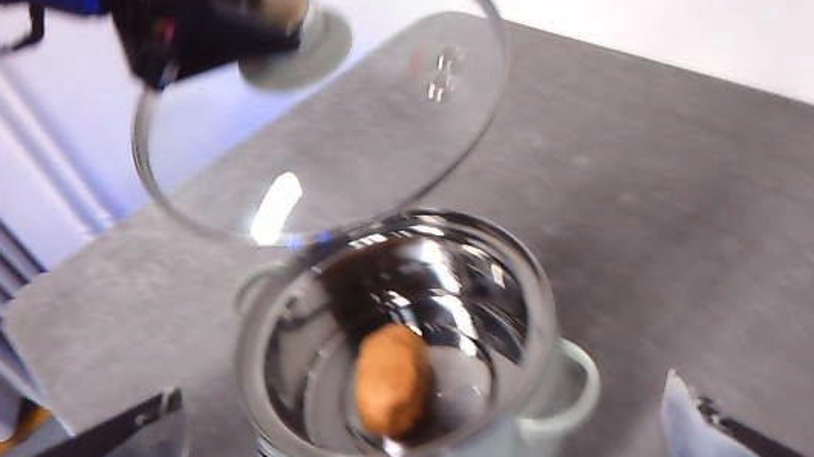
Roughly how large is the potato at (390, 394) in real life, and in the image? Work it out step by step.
Real span: about 8.9 cm
Endpoints: (386, 438), (398, 322)
Span in pixels = sqrt((398 - 386)^2 + (438 - 322)^2) = 117 px
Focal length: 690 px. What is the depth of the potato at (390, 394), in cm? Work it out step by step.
Depth = focal length * real span / span in pixels = 690 * 8.9 / 117 = 52.5 cm
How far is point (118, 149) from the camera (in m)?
1.417
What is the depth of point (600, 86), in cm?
86.1
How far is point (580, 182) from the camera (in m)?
0.753
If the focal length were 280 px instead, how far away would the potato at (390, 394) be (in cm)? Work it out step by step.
Depth = focal length * real span / span in pixels = 280 * 8.9 / 117 = 21.3 cm
